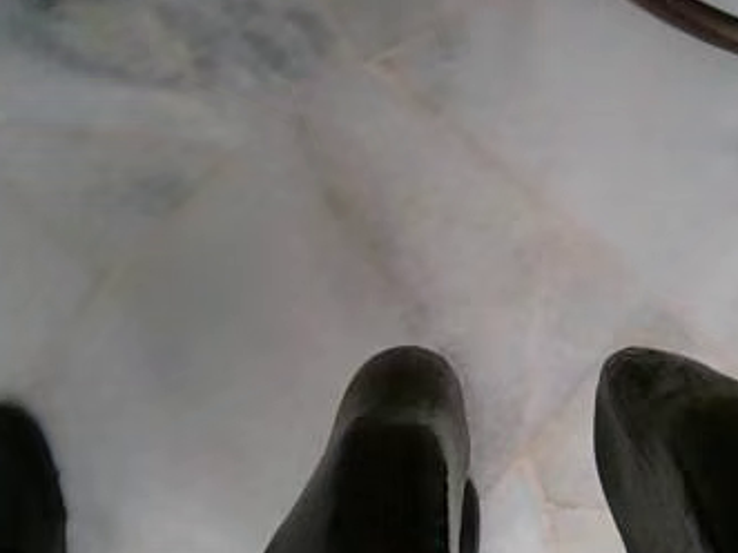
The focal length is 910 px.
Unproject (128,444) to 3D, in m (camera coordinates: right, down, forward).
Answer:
(-0.174, 0.123, 0.662)

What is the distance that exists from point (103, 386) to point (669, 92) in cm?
47.5

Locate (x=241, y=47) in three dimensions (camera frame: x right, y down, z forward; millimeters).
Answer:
(-95, -173, 701)

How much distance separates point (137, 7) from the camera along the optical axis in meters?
0.713

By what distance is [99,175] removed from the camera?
0.695 m

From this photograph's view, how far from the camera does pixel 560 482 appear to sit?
634mm

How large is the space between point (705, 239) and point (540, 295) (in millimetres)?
130

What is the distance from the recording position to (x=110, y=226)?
688 mm

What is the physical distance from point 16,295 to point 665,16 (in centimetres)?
49.5

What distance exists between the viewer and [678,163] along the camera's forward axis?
26.07 inches

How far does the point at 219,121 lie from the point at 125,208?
9.5 cm

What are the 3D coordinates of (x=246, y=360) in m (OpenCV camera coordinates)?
(-0.089, 0.062, 0.665)

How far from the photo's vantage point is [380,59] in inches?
27.22

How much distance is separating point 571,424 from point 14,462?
394mm

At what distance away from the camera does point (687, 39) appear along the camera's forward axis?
0.677 metres

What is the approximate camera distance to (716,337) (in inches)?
25.24

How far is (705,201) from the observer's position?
25.84 inches

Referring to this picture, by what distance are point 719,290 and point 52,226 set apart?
498mm
